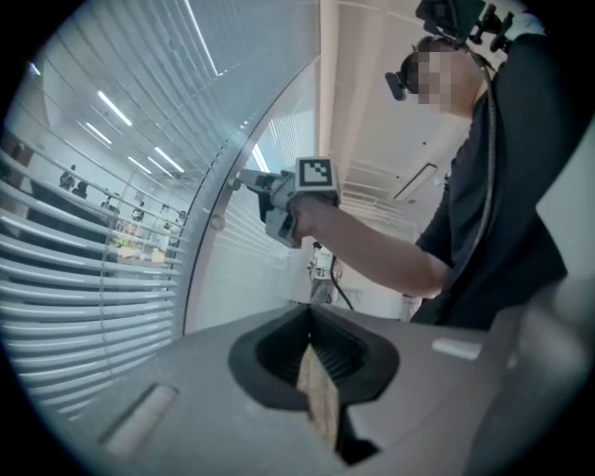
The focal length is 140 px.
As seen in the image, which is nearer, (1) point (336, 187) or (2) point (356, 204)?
(1) point (336, 187)

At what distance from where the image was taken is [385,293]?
9.977ft

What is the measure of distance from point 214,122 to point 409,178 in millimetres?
4033

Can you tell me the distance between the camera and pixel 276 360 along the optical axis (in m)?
0.066

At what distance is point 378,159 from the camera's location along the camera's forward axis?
2.730m

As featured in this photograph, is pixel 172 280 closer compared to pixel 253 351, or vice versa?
pixel 253 351

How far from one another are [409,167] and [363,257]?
371.3 centimetres

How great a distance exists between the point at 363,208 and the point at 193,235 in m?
4.048

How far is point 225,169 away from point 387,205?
4.354 meters

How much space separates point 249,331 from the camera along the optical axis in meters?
0.064

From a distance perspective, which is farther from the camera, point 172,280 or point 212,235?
point 212,235

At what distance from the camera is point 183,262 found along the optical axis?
0.239 m

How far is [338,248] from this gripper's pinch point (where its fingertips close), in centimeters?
13.3

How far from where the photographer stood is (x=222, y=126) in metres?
0.246

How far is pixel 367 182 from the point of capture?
3491 mm

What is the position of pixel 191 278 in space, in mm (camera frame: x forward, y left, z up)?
(260, 241, -95)

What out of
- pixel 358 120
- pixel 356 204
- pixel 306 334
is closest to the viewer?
pixel 306 334

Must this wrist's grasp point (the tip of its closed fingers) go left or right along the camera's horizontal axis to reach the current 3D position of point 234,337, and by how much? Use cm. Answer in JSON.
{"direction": "left", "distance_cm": 4.1}

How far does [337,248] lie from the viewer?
8.92 inches

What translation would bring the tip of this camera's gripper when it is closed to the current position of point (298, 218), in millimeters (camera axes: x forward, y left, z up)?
(134, 11, 83)

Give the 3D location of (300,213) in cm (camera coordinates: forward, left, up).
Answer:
(24.3, 0.0, 4.0)

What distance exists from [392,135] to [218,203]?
128.86 inches

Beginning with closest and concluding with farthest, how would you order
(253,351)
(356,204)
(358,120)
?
(253,351)
(358,120)
(356,204)

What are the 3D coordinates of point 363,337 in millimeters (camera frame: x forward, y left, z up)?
(56, -31, -50)

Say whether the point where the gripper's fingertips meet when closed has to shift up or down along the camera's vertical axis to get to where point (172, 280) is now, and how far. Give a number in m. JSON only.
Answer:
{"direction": "down", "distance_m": 0.035}

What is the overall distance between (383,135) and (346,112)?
33.42 inches

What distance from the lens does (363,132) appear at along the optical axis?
2290 mm
